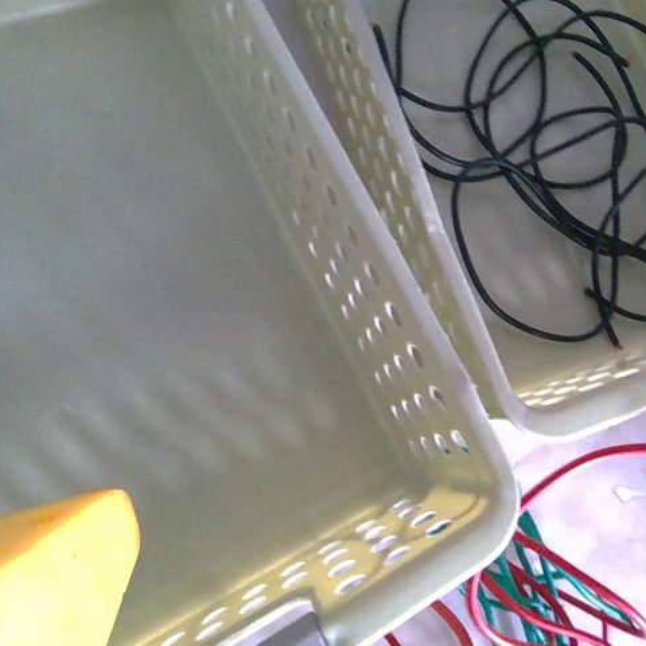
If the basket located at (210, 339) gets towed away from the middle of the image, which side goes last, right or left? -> Right
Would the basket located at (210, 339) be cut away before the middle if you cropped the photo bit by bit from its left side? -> Yes
